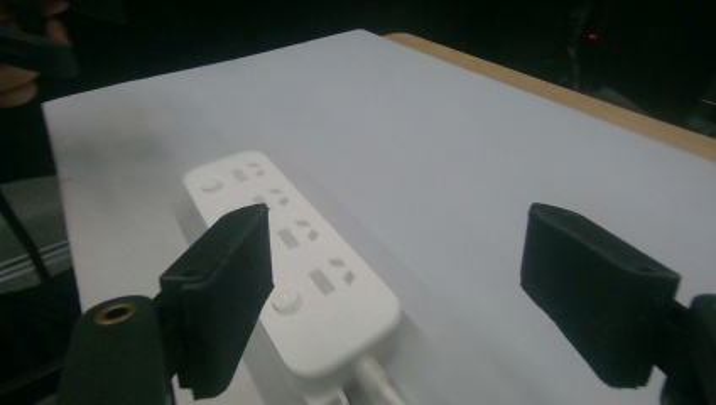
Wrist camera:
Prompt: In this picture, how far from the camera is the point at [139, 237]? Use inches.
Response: The depth is 11.0 inches.

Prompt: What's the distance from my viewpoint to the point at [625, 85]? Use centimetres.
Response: Looks like 150.9 centimetres.

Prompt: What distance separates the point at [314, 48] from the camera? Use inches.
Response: It's 24.5 inches away.

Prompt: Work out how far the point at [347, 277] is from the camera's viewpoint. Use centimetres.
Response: Looks like 21.0 centimetres.

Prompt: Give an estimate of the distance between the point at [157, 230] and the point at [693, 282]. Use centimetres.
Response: About 38.6 centimetres.

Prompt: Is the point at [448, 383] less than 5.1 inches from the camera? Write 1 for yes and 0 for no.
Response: 0

